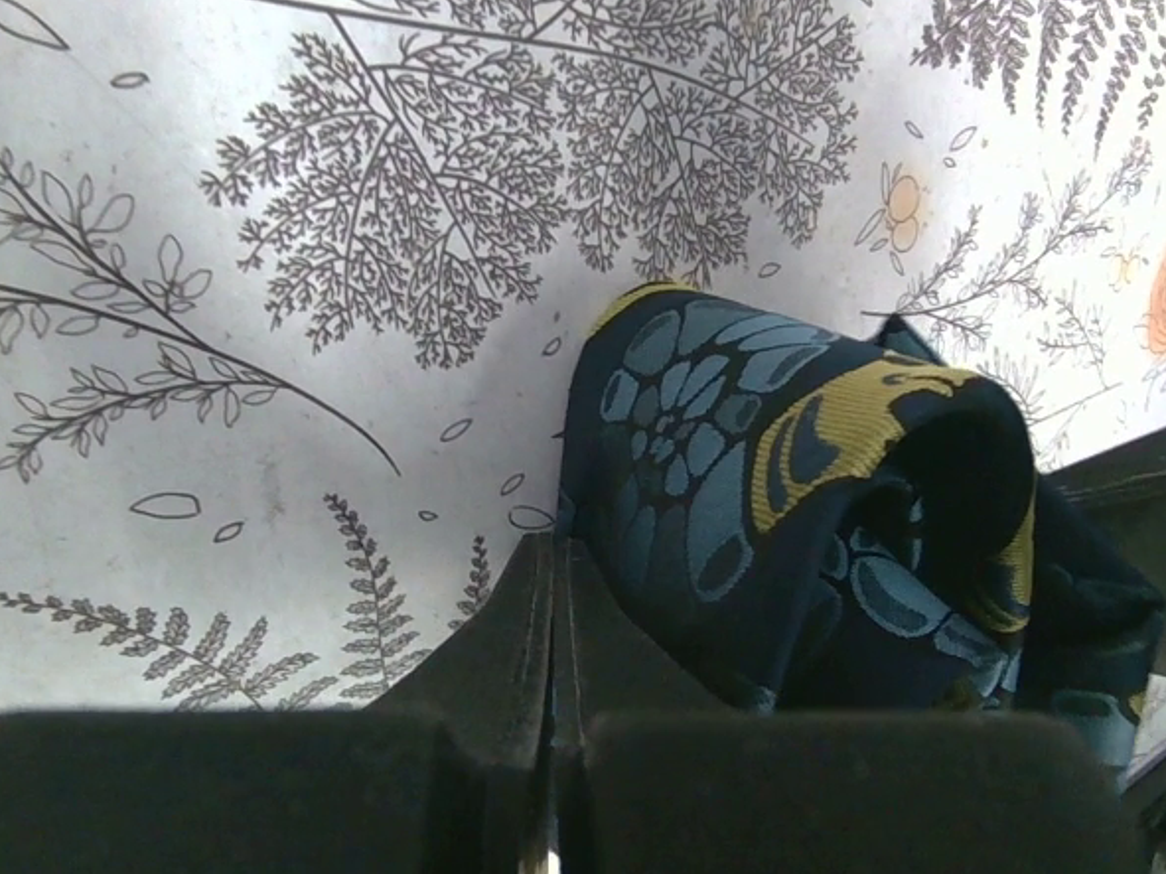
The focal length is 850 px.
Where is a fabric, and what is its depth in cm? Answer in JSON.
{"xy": [819, 519], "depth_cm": 9.6}
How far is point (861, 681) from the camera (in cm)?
11.1
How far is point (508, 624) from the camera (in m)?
0.101
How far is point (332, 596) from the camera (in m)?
0.133
